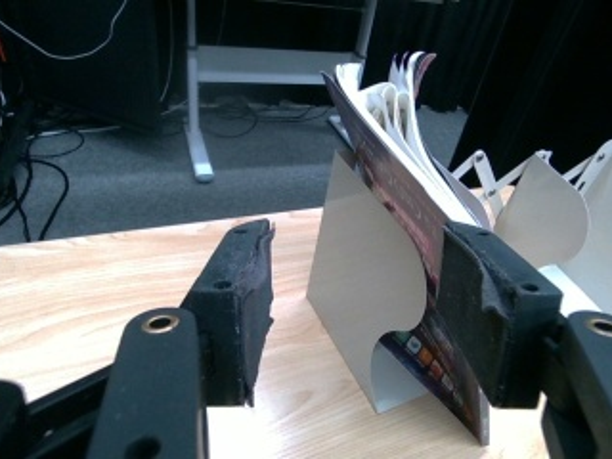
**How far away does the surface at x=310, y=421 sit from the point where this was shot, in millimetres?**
Approximately 333 millimetres.

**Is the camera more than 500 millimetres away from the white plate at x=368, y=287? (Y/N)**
N

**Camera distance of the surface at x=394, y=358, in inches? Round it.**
15 inches, roughly.

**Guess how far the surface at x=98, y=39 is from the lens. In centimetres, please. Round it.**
About 141 centimetres from the camera.

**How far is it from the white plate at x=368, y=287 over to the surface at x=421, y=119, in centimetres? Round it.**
~229 centimetres

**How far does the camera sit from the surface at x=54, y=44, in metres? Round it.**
Approximately 1.47 metres.

